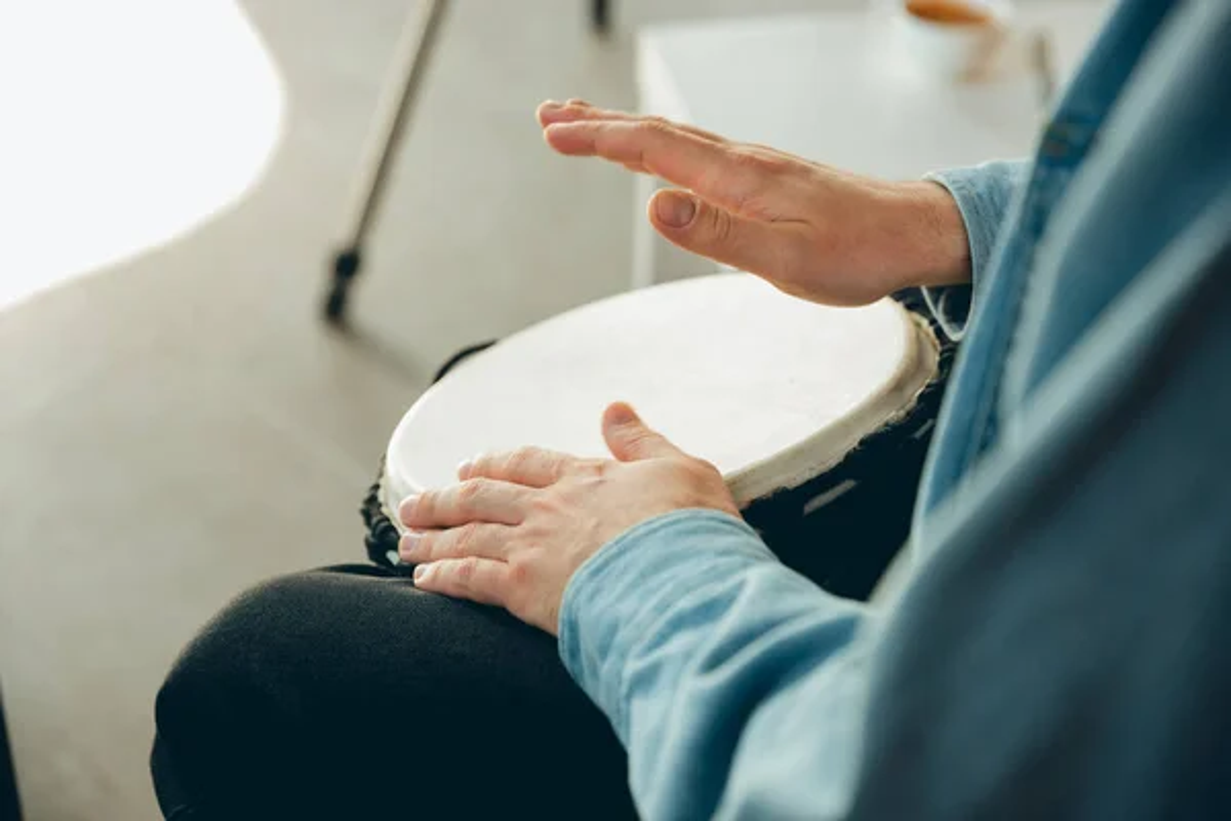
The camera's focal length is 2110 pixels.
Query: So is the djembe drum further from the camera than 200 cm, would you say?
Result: no
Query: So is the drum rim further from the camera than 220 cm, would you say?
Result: no
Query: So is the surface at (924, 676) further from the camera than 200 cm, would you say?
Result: no
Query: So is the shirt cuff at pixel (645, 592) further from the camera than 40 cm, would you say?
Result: yes
